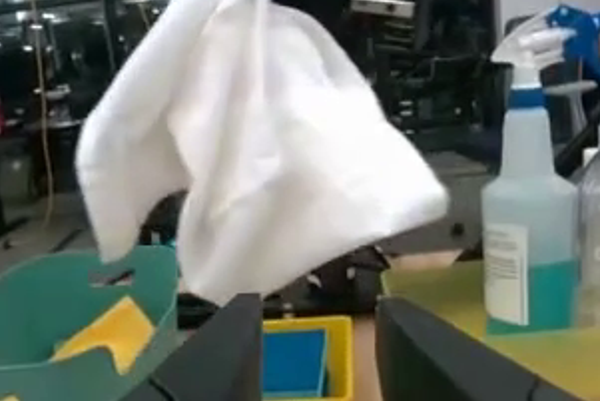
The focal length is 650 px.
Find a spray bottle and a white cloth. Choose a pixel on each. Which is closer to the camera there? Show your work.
Spray bottle: pixel (531, 196), depth ≈ 58.6 cm
White cloth: pixel (238, 118), depth ≈ 32.4 cm
Compare the depths: 32.4 < 58.6
Closer: white cloth
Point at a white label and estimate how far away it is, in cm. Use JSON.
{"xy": [505, 236], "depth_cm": 60.6}
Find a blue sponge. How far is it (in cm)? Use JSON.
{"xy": [296, 346], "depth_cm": 59.1}
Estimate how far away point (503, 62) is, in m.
0.620
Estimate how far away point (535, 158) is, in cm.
59.2
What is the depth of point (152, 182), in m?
0.372
